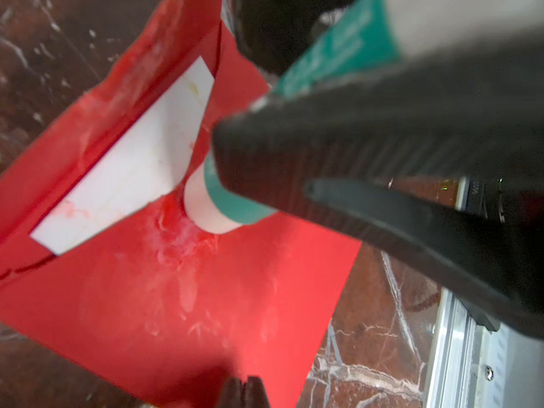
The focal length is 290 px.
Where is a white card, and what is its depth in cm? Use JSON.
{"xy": [143, 168], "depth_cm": 8.4}
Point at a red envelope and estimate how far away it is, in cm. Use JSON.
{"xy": [174, 307], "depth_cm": 8.9}
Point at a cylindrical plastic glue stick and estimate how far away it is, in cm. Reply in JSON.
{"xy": [420, 11], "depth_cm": 3.3}
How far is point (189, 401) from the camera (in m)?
0.090
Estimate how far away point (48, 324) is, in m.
0.070
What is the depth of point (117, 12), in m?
0.088
